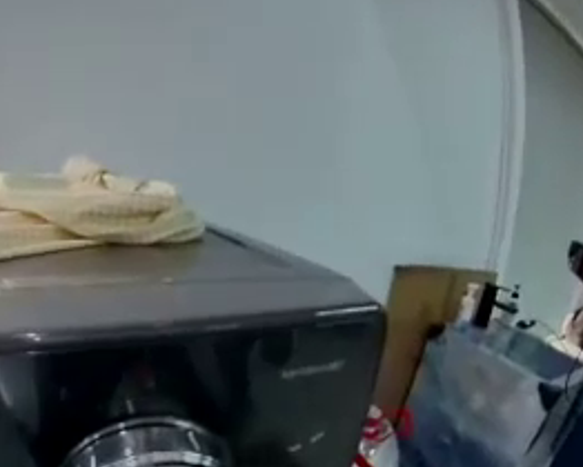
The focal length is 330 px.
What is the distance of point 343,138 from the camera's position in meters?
1.022

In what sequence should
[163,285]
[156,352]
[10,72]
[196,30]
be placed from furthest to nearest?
[196,30]
[10,72]
[163,285]
[156,352]

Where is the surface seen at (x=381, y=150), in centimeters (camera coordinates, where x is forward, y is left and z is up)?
(109.4, -27.6, 25.2)

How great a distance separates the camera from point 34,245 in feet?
0.588

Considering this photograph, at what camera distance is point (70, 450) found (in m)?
0.081

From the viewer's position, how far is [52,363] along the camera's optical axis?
0.074 metres

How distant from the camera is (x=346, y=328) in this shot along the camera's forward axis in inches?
5.27

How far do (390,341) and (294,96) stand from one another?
0.860 m

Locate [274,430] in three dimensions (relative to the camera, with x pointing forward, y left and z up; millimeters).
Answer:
(124, 2, -79)

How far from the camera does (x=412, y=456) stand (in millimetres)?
1218

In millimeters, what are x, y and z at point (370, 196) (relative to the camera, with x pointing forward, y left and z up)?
(1097, -239, 112)

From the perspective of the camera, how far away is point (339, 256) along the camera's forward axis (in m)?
1.072

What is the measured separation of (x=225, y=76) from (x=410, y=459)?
1.471 meters

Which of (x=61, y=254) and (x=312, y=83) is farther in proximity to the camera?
(x=312, y=83)

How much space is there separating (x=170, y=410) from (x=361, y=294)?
96 millimetres

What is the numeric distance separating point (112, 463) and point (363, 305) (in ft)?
0.370

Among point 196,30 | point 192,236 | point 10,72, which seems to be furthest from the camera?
point 196,30

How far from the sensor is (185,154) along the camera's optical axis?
81.1 cm

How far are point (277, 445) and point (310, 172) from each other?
2.934ft

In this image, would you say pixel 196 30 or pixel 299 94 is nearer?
pixel 196 30

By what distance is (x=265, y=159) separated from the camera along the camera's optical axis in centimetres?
91.4

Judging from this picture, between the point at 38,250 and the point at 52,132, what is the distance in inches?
25.63
